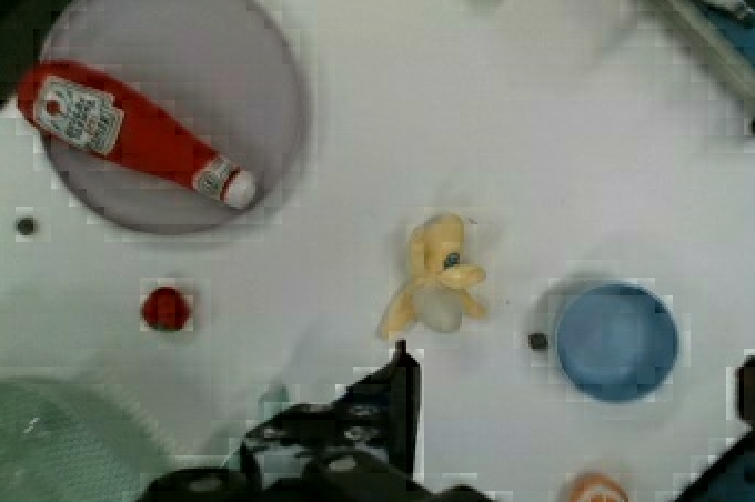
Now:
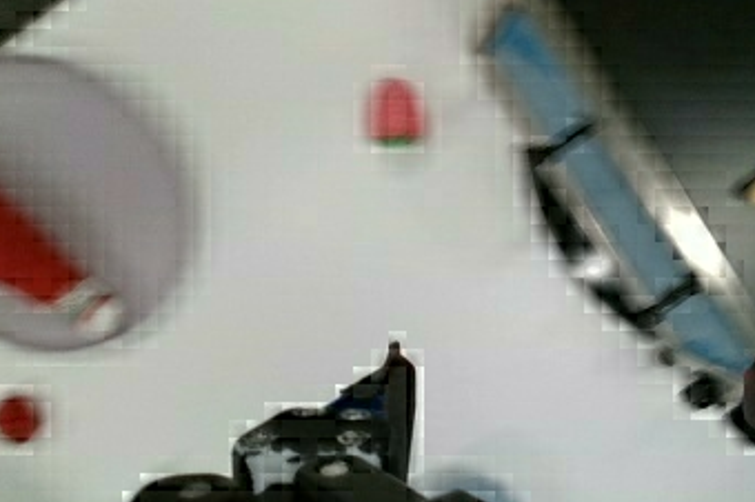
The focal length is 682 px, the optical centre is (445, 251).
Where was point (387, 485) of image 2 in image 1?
on the gripper
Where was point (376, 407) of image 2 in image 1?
on the gripper
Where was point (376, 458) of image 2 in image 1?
on the gripper
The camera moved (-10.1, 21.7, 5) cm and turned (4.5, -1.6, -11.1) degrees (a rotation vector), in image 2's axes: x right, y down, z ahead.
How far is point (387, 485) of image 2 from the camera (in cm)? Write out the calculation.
Match in image 1: it moves with the camera, so can't triangulate
Depth by eye ≈ 9.6 cm
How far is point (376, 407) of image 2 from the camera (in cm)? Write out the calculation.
Match in image 1: it moves with the camera, so can't triangulate
Depth by eye ≈ 12.6 cm
